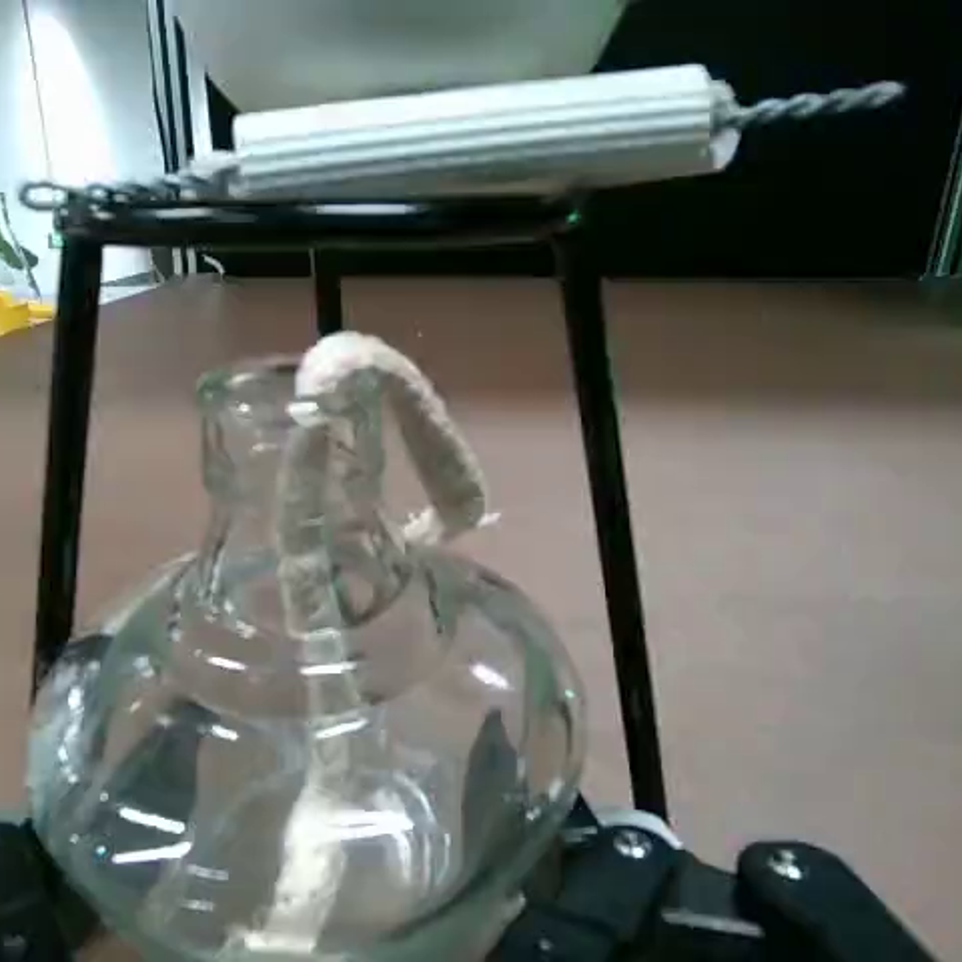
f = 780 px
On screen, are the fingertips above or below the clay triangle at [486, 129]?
In the frame, the fingertips are below the clay triangle at [486, 129].
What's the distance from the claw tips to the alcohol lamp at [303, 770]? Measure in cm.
The alcohol lamp at [303, 770] is 5.4 cm away.
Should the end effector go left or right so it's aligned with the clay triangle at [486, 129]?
It's right for the clay triangle at [486, 129].
